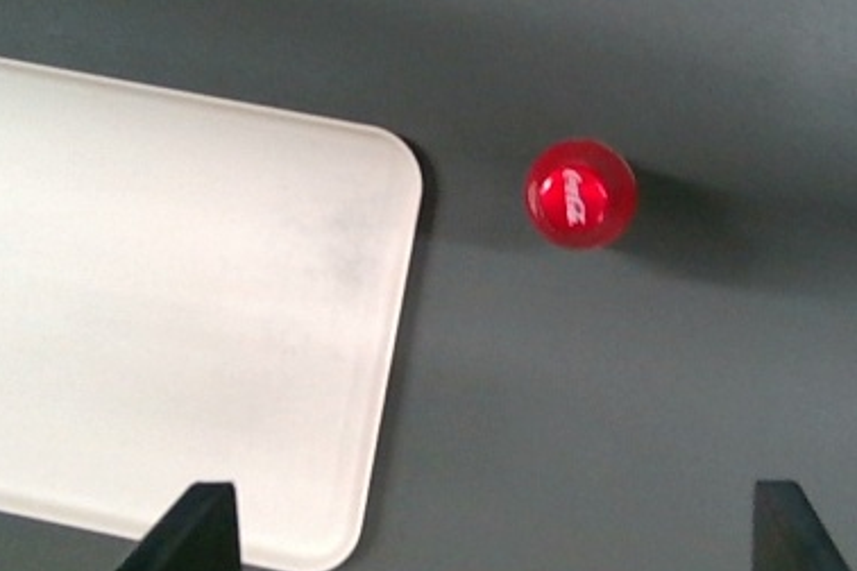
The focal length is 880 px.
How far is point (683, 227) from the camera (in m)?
0.504
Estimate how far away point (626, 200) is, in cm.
38.7
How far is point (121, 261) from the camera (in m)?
0.520
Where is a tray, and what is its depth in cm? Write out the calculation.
Location: (94, 293)
Endpoints: (44, 517), (124, 82)
Size in pixels = sqrt((124 - 44)^2 + (517 - 82)^2) = 442 px
True size ≈ 26.7 cm
Distance from the camera = focal length * true size / size in pixels = 880 * 26.7 / 442 = 53.2 cm
